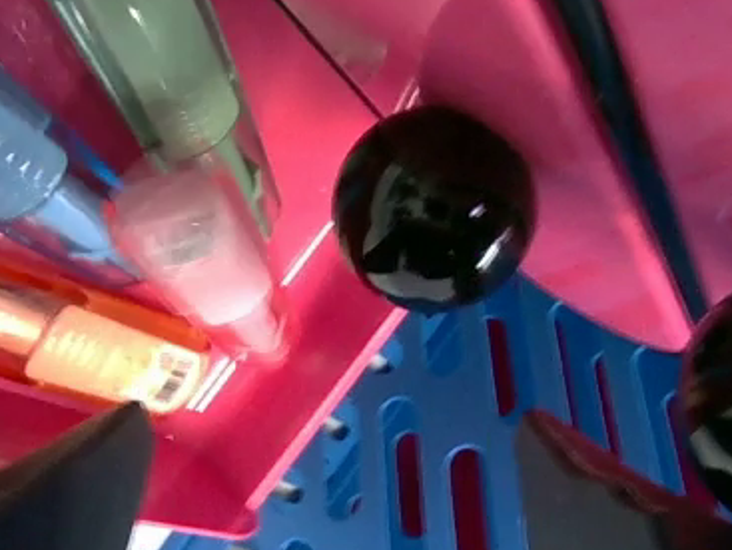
<question>What is the Euclidean distance between point <697, 539> and point <707, 194>?
[a] 1.5 inches
[b] 0.6 inches
[c] 0.9 inches
[d] 2.3 inches</question>
<answer>[a] 1.5 inches</answer>
<question>How much farther from the camera is point <274, 16> than point <477, 96>?
[a] 5.3 inches
[b] 16.3 inches
[c] 9.3 inches
[d] 3.0 inches</question>
<answer>[d] 3.0 inches</answer>
<question>Need the closer of point <419, 391> and point <707, 194> to the camera.
[a] point <707, 194>
[b] point <419, 391></question>
<answer>[a] point <707, 194></answer>
<question>Give me the range from the camera to point <310, 100>.
[a] 30.8 inches
[b] 7.7 inches
[c] 15.4 inches</question>
<answer>[b] 7.7 inches</answer>
<question>Can you tell if point <697, 539> is more than 1.3 inches away from the camera?
[a] No
[b] Yes</question>
<answer>[b] Yes</answer>
<question>Estimate the camera's range to point <6, 88>.
[a] 1.1 inches
[b] 10.6 inches
[c] 4.9 inches
[d] 2.3 inches</question>
<answer>[c] 4.9 inches</answer>
<question>Please compute the straight-line distance between point <419, 391> and point <310, 100>.
[a] 3.7 inches
[b] 1.6 inches
[c] 2.4 inches
[d] 1.1 inches</question>
<answer>[a] 3.7 inches</answer>
